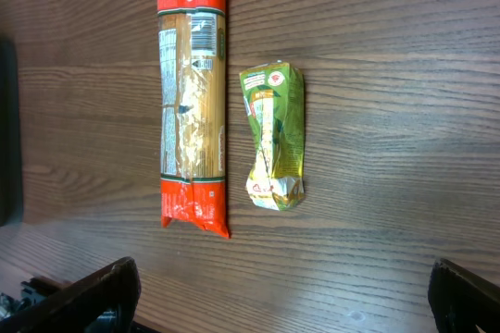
- Current distance from fingertips to the green packet at 271,81 (inches)? Reply in plain English.
- 8.3 in.
